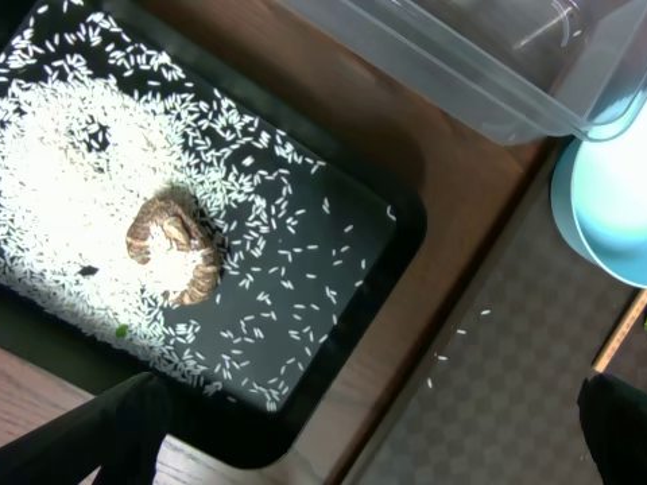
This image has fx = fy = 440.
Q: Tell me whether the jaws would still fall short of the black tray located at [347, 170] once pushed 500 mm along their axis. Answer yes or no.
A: no
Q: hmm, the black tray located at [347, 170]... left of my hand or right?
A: left
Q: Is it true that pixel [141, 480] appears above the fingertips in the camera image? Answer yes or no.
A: no
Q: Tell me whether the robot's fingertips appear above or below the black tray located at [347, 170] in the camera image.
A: below
